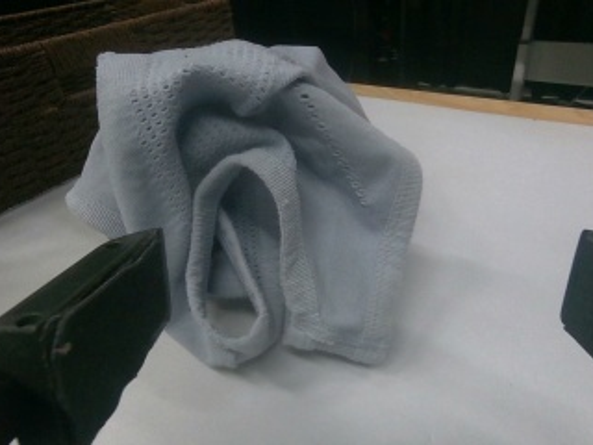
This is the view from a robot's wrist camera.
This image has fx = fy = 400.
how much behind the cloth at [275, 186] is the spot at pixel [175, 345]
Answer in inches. 2.7
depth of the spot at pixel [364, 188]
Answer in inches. 7.2
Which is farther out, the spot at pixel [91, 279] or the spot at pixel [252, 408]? spot at pixel [252, 408]
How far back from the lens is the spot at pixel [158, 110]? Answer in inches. 5.7
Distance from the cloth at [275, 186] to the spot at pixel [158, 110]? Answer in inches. 1.9
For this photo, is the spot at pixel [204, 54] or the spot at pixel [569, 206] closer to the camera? spot at pixel [204, 54]
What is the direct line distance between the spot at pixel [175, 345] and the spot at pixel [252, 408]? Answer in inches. 2.4
